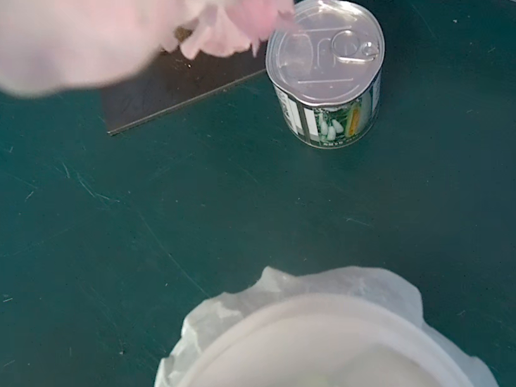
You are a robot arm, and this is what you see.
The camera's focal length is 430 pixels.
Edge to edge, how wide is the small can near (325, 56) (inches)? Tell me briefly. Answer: The breadth of the small can near (325, 56) is about 2.9 inches.
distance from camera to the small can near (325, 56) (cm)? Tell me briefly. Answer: The camera is separated from the small can near (325, 56) by 27.9 centimetres.
